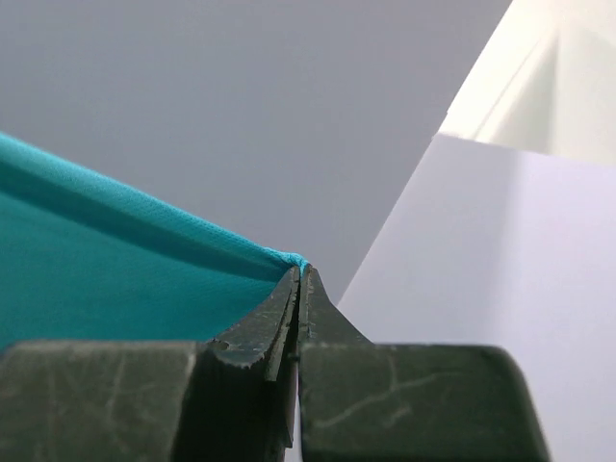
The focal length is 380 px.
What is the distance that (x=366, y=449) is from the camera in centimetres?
2.9

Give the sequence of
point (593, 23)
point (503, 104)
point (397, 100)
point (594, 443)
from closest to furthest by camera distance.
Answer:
point (594, 443) < point (593, 23) < point (503, 104) < point (397, 100)

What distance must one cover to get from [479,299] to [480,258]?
63mm

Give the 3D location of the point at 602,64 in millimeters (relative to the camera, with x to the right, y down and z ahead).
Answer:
(405, -233, 529)

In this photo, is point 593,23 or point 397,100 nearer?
point 593,23

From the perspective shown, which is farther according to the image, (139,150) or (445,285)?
(139,150)

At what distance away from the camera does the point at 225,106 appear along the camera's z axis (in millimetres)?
714

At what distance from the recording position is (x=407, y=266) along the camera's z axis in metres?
0.694

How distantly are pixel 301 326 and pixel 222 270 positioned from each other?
79mm

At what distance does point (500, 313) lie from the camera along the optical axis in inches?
18.33

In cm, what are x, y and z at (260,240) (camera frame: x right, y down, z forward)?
(-11.7, 2.4, 81.0)

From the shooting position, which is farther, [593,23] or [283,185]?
[283,185]

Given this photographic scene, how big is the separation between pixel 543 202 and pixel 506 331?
0.171 meters

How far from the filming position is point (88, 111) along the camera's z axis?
27.08 inches

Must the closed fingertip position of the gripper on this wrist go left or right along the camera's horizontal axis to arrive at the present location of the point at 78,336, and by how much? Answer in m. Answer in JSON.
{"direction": "left", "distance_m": 0.104}

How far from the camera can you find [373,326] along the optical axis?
27.83 inches

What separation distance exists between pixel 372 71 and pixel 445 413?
0.768 m

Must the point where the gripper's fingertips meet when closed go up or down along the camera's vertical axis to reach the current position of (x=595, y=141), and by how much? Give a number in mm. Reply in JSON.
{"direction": "up", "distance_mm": 133}

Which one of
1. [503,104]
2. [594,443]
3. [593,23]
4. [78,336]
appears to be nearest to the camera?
[78,336]

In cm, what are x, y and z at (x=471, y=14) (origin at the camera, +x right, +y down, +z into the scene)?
(29.5, -40.5, 70.9)

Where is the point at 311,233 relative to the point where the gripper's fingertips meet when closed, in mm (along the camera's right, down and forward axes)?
(-3, -9, 670)

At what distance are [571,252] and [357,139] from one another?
45.1 cm

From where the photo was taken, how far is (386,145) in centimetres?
77.6

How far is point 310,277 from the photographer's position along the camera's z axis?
5.03 inches

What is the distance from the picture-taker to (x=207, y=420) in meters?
0.037

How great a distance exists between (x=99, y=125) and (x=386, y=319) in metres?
0.637

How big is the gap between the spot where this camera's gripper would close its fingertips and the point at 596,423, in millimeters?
347
